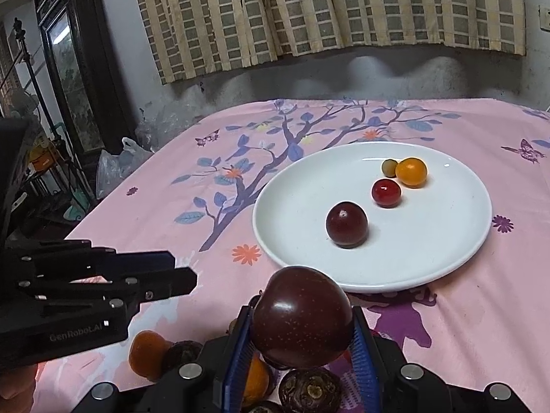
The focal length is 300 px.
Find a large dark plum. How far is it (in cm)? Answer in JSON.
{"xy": [302, 316], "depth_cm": 10.1}
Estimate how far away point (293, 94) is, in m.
1.09
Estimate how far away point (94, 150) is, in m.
1.46
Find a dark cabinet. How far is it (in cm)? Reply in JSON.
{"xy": [75, 51], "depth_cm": 98.8}
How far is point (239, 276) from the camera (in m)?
0.30
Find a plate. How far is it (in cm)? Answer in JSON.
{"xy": [448, 248], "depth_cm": 26.7}
